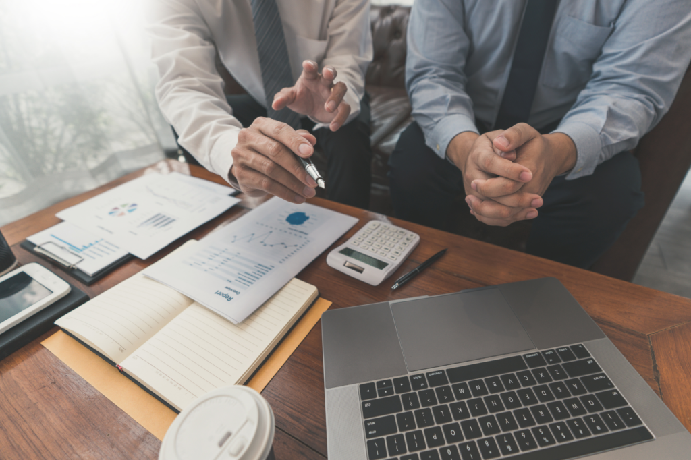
how big is the document with pie chart @ [252, 255] lengthwise

0.29 meters.

For a two-finger grasp, how wide is the white calculator?

0.08 meters.

Need the closer of the white calculator and the open notebook to the camera.

The open notebook.

Grasp planning: width of the open notebook?

0.27 meters.

What is the real-world size of the white calculator at its longest?

0.14 meters.

Which of the document with pie chart @ [252, 255] and the black trousers @ [561, 210] is at the front, depth-wise?

The document with pie chart.

